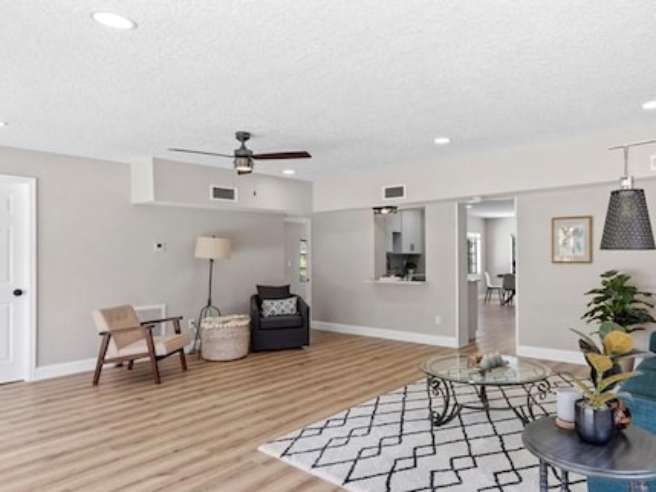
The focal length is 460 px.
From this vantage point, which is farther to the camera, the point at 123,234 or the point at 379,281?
the point at 379,281

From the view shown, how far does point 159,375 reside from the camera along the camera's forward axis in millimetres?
4984

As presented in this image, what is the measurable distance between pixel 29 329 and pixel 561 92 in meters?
5.58

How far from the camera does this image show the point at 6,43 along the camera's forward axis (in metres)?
2.75

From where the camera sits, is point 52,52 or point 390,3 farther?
point 52,52

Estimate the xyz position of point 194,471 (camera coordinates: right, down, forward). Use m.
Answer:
(-0.79, 1.36, 2.81)

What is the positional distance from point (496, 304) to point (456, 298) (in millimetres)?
5430

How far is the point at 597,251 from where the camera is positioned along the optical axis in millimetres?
4904

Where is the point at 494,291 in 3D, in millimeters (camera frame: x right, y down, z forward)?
(4746, 1288, 12542)

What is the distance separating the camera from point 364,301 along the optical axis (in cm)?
729

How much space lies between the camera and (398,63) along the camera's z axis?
2.83 m

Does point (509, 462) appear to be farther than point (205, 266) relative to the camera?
No

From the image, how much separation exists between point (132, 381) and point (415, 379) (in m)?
2.95

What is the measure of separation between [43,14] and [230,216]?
4.53 metres

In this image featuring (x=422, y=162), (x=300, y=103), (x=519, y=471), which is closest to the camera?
(x=519, y=471)

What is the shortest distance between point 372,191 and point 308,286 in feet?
8.16

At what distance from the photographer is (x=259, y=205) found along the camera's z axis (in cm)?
663

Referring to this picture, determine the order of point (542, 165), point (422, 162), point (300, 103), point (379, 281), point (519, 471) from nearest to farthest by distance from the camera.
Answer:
point (519, 471)
point (300, 103)
point (542, 165)
point (422, 162)
point (379, 281)

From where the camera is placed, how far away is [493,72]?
292cm

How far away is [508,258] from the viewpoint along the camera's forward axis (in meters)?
12.9

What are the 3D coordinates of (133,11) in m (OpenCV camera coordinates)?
(-0.90, -1.11, 2.34)

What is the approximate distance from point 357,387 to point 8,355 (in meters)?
3.68

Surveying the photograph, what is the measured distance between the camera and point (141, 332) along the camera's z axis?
17.3ft
